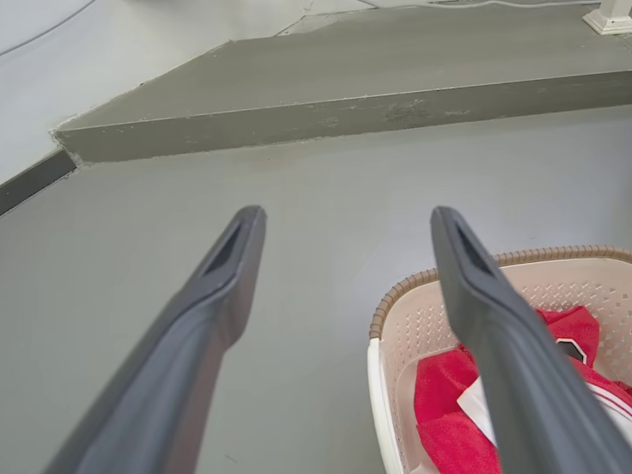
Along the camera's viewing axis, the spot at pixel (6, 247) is 63.1 cm out.
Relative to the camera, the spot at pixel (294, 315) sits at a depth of 52.0 cm.
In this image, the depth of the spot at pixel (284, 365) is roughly 48.7 cm.
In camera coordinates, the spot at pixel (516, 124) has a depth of 68.3 cm.
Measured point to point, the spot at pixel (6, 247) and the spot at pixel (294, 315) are 45.4 cm apart.
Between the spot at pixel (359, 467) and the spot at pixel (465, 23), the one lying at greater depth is the spot at pixel (465, 23).
